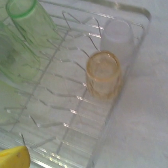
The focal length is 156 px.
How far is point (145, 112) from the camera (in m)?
0.322
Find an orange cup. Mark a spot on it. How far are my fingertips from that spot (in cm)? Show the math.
Where the fingertips would meet: pixel (102, 153), depth ≈ 9.3 cm
Orange cup: pixel (102, 74), depth ≈ 24.6 cm
Forward = object depth − fingertip depth = 24.6 − 9.3 = 15.3 cm
Right of the fingertips ≈ 0.2 cm
Down from the fingertips ≈ -6.8 cm
Total distance = √(forward² + right² + down²) = √(15.3² + 0.2² + (-6.8)²) = 16.7 cm
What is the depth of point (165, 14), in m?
0.408
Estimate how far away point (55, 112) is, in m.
0.342
